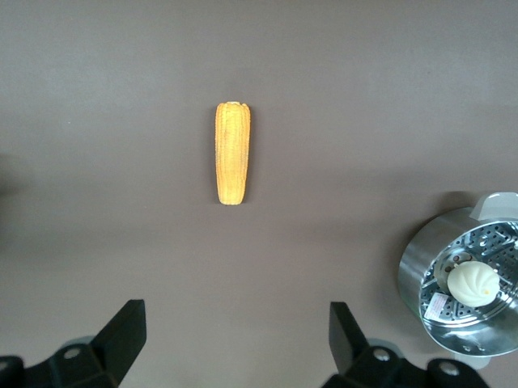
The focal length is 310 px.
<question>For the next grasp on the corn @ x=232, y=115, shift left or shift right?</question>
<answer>Left.</answer>
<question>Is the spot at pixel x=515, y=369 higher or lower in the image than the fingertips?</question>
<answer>Lower.</answer>
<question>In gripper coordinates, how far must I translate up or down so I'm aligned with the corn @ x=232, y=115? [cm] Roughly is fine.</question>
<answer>Up by 14 cm.</answer>
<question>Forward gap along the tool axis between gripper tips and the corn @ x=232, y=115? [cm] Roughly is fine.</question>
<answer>30 cm.</answer>
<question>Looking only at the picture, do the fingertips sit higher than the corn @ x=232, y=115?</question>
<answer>No.</answer>
